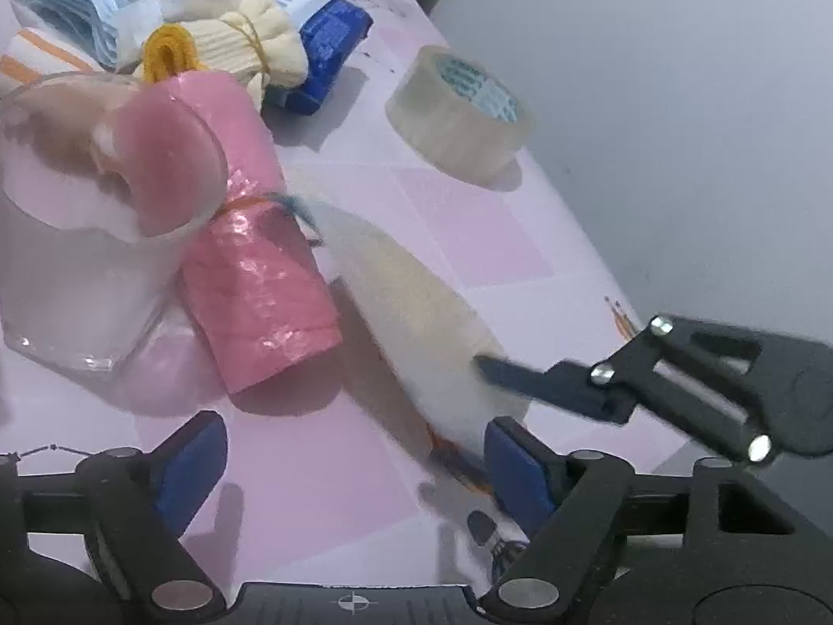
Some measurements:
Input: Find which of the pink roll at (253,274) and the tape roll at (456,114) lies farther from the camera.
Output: the tape roll
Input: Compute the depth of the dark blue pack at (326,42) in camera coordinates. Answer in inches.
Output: 12.4in
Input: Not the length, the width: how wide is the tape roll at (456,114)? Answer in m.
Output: 0.095m
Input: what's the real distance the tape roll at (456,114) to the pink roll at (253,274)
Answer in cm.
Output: 22.1cm
